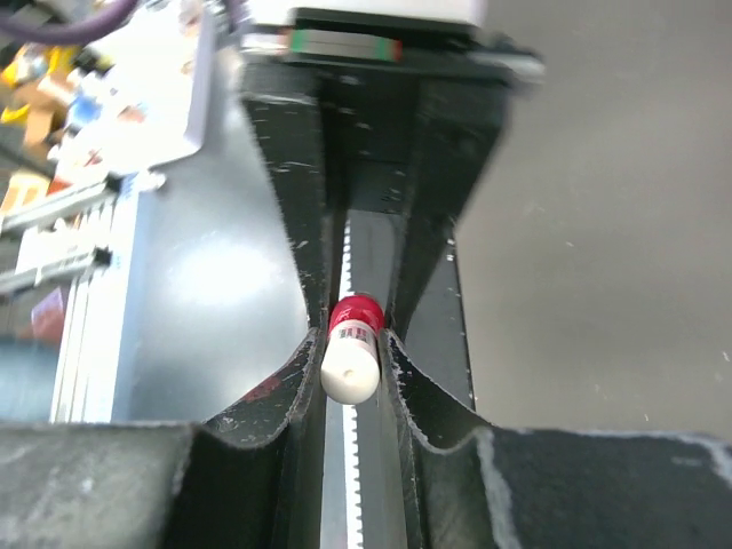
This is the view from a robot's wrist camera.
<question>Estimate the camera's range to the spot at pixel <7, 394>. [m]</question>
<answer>Somewhere near 0.688 m.</answer>
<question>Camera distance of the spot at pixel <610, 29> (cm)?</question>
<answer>It's roughly 43.6 cm from the lens.</answer>
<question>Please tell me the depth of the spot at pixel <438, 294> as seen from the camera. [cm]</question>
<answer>I'd say 43.7 cm.</answer>
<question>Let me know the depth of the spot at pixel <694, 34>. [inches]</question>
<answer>Approximately 15.8 in.</answer>
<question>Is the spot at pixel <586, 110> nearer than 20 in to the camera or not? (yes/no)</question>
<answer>yes</answer>
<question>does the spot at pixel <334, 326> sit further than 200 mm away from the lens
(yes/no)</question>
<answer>no</answer>
